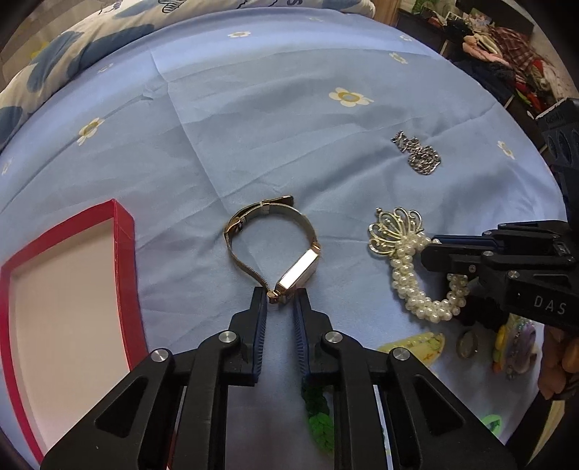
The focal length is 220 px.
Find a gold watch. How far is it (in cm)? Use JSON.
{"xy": [296, 276], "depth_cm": 11.7}
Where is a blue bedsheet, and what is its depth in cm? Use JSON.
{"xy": [214, 115], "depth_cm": 18.5}
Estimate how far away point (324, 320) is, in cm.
8.9
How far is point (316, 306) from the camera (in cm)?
12.5
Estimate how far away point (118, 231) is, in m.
0.113
